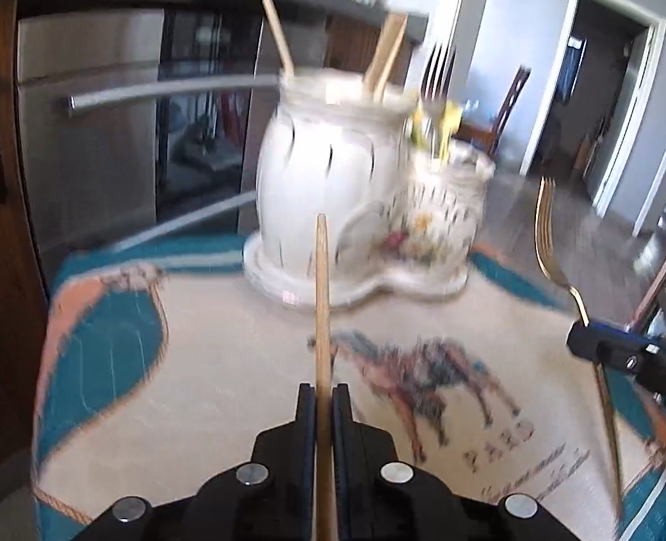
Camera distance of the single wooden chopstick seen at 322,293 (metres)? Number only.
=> 0.152
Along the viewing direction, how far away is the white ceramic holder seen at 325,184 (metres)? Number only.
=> 0.214
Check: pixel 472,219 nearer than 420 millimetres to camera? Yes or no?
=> Yes.
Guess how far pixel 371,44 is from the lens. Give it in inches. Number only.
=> 33.4
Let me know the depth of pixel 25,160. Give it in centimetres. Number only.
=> 34.2
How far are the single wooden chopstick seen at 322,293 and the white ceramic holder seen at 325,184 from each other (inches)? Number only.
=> 3.3
